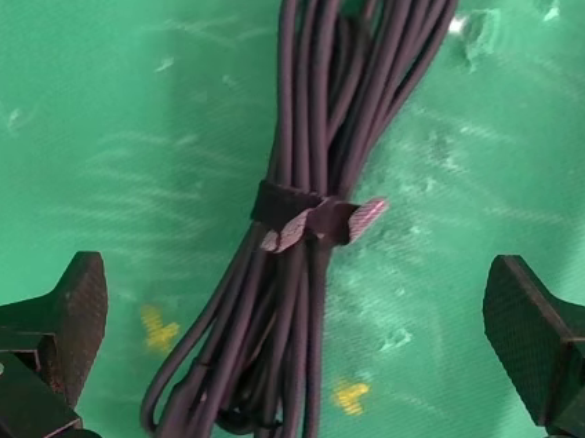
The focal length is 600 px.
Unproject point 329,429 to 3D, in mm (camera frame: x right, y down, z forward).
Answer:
(12, 72, 204)

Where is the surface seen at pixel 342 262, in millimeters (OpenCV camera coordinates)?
(16, 14, 197)

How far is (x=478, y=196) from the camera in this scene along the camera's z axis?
0.637ft

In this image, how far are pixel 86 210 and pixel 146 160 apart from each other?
2.6 centimetres

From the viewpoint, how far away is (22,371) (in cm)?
10.2

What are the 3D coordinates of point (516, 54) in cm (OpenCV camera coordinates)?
(6.8, -5.0, 18.8)

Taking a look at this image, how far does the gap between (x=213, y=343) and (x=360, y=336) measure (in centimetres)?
5.3

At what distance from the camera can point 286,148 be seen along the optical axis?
16.7 centimetres

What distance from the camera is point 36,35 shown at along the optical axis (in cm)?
18.6

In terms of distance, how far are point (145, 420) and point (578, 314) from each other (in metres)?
0.127

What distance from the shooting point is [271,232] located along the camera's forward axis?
164mm

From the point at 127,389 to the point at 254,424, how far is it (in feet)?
0.174

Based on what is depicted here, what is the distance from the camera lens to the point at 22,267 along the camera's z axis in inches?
7.72

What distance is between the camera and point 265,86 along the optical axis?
0.621 feet

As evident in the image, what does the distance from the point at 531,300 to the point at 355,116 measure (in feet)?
0.220

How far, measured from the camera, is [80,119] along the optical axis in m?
0.189

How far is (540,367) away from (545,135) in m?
0.089

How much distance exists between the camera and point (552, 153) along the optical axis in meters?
0.192
